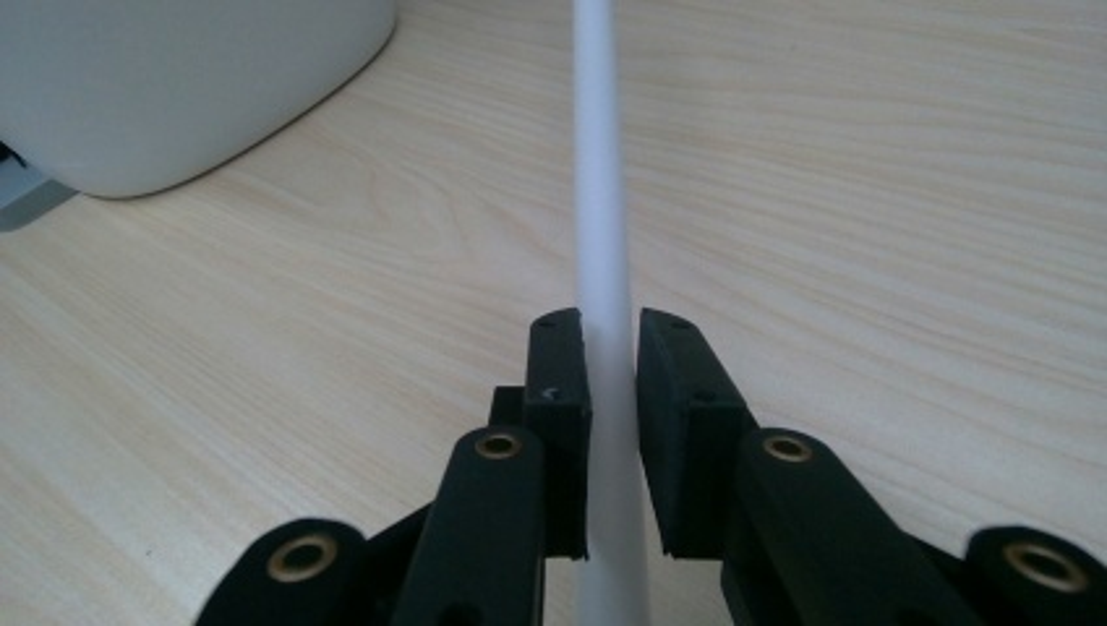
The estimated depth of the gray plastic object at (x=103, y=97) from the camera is 198 mm.
